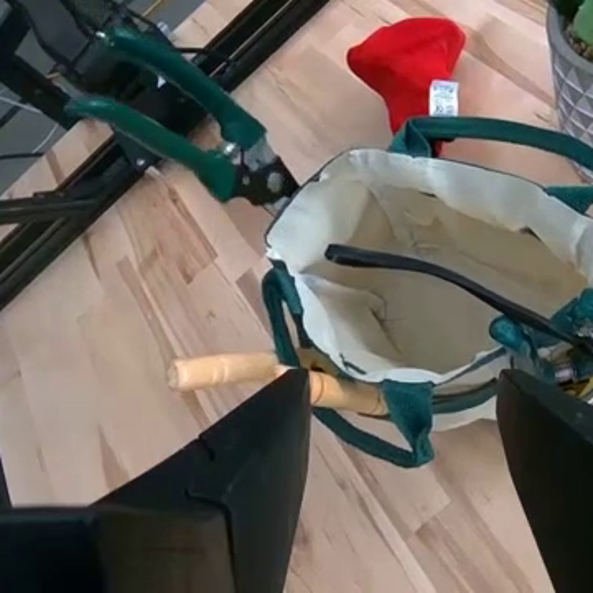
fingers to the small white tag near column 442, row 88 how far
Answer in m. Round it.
0.36 m.
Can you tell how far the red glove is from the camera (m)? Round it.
0.45 m.
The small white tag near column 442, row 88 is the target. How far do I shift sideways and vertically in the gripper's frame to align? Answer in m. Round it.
0.05 m to the right, 0.06 m up.
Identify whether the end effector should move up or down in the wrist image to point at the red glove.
Up.
